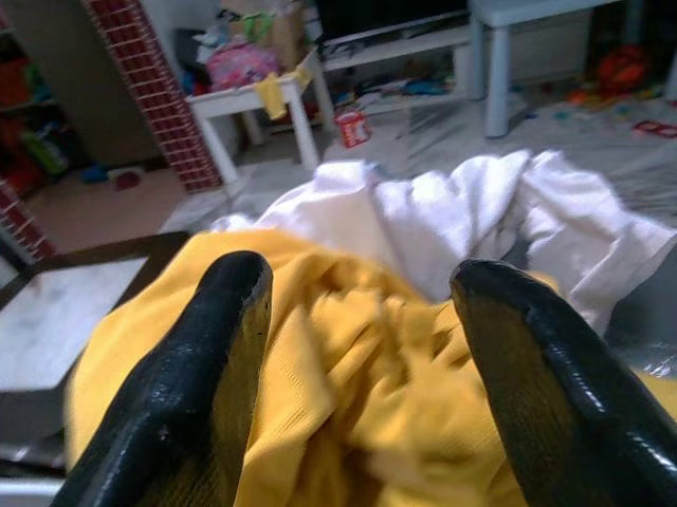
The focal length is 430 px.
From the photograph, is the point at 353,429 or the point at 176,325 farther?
the point at 353,429

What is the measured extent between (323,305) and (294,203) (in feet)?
0.329

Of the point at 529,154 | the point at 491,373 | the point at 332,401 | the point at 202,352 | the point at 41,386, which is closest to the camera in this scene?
the point at 202,352

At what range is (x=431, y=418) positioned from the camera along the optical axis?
0.167 m

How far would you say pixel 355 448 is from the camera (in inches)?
7.06

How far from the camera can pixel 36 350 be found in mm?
708

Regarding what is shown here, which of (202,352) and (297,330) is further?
(297,330)

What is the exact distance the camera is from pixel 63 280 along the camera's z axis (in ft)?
2.789

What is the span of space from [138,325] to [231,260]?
0.423ft

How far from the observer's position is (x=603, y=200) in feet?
1.062

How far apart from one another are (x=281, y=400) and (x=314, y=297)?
0.245 feet

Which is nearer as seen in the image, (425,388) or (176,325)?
(176,325)

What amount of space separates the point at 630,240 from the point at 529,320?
0.989ft

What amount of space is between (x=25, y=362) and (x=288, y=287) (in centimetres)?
71.5

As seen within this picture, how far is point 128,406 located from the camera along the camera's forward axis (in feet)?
0.188

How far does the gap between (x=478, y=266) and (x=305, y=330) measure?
91mm

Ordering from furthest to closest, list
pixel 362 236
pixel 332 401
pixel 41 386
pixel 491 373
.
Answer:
1. pixel 41 386
2. pixel 362 236
3. pixel 332 401
4. pixel 491 373

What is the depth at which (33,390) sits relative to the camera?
62.1cm

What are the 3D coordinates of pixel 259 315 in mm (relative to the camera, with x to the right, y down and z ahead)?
(-17, 13, 89)

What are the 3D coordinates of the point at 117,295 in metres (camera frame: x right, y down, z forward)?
(-0.406, 0.075, 0.772)

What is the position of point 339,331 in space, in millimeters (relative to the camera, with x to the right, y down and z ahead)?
(-2, 33, 185)

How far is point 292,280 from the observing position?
0.195 meters

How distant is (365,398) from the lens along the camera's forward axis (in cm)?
17.9
